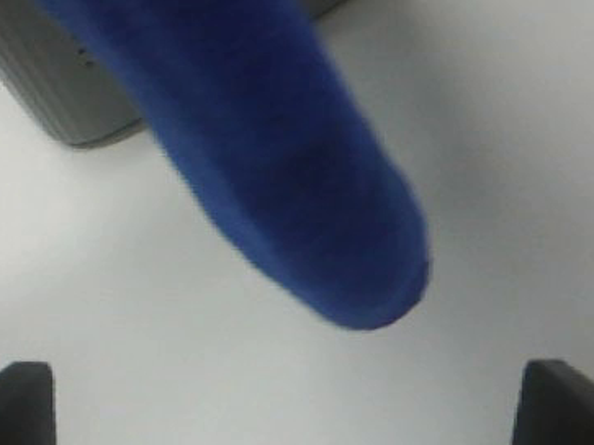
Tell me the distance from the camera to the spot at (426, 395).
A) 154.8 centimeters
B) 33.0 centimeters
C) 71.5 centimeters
B)
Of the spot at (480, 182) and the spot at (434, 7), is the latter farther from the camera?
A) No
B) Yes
B)
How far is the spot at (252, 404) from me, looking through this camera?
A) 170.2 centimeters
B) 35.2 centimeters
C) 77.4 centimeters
B)
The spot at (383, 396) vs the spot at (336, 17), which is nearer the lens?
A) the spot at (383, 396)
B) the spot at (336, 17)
A)
